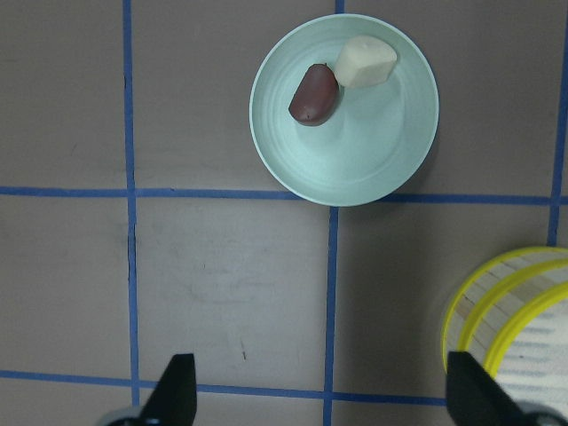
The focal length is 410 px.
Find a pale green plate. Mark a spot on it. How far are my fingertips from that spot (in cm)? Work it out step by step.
Where the fingertips would meet: at (318, 361), depth ≈ 16.0 cm
Pale green plate: at (350, 160), depth ≈ 46.1 cm
Forward = object depth - fingertip depth = 46.1 - 16.0 = 30.1 cm
Right of the fingertips ≈ 5.8 cm
Down from the fingertips ≈ -11.7 cm
Distance = √(forward² + right² + down²) = √(30.1² + 5.8² + (-11.7)²) = 32.8 cm
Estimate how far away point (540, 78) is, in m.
0.439
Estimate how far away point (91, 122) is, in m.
0.486
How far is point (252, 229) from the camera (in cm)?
48.3
